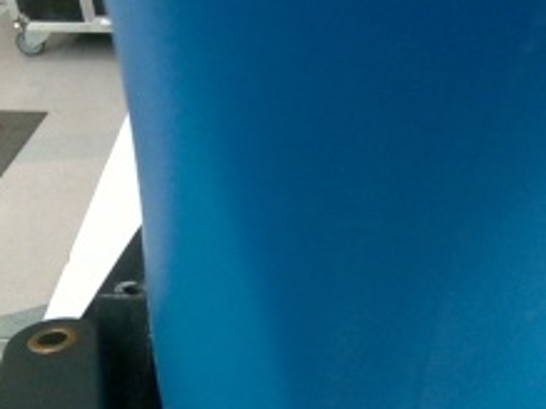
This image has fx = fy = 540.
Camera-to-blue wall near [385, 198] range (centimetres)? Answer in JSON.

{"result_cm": 4.7}

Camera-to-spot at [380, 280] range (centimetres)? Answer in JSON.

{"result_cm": 5.1}

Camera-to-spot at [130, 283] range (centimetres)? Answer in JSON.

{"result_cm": 9.2}

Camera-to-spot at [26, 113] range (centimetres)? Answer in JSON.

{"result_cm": 170.4}

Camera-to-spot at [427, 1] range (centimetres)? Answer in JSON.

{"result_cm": 3.9}

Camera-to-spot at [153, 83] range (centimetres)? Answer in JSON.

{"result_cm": 5.0}

